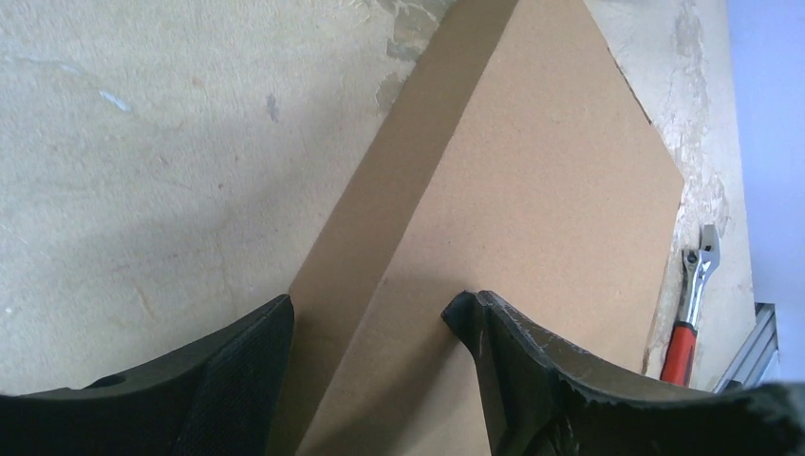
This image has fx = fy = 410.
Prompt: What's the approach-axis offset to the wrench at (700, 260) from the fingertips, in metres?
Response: 0.171 metres.

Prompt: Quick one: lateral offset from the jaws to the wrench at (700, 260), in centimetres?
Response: Right by 30.7 centimetres.

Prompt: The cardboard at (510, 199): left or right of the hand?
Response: Right.

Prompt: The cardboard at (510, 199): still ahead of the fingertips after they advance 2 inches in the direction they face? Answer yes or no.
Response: No.

